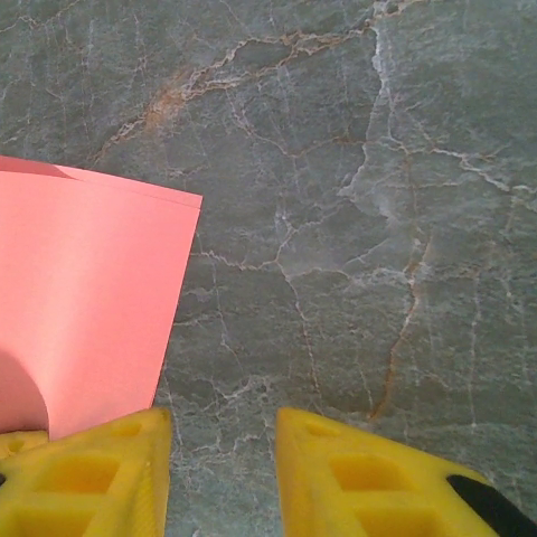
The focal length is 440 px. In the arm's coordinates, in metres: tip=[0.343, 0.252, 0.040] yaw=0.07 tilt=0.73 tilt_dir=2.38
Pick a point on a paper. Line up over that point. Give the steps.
Paper: pixel (22, 282)
Spot straight below the gripper: (268, 406)
Offset right in the image ≈ -0.064 m
Offset up in the image ≈ 0.032 m
Image right, in the arm's axes = (cos(yaw), sin(yaw)) = (cos(0.07), sin(0.07)) = (0.998, 0.070)
Image up, in the arm's axes = (-sin(yaw), cos(yaw)) = (-0.070, 0.998)
Move = offset right * image right + offset up * image up = -0.064 * (0.998, 0.070) + 0.032 * (-0.070, 0.998) = (-0.066, 0.027) m
Goal = tip + move = (0.343, 0.252) + (-0.066, 0.027) = (0.277, 0.279) m
Distance to move = sqrt((-0.066)^2 + 0.027^2) = 0.071 m
Already lined up (within 0.02 m)? 0.071 >= 0.02, so no
